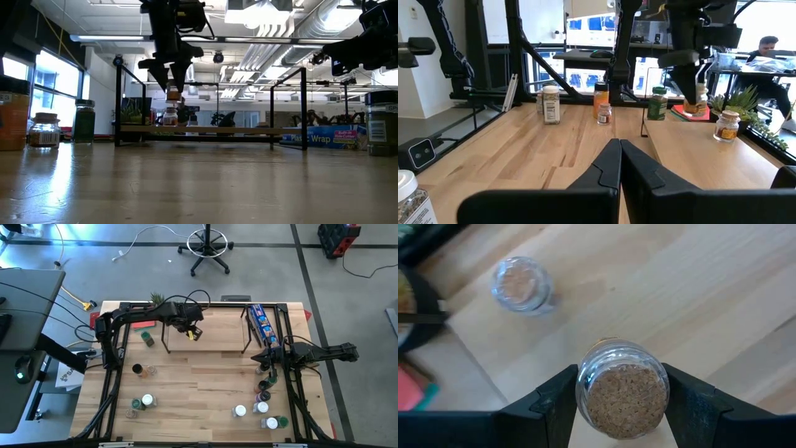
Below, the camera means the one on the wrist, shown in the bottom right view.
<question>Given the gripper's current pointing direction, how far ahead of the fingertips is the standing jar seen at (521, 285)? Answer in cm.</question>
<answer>About 5 cm, forward only.</answer>
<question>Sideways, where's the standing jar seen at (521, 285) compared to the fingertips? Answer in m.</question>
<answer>0.06 m left or so.</answer>
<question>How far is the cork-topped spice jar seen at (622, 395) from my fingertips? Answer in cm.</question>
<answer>Around 3 cm to the cork-topped spice jar seen at (622, 395).</answer>
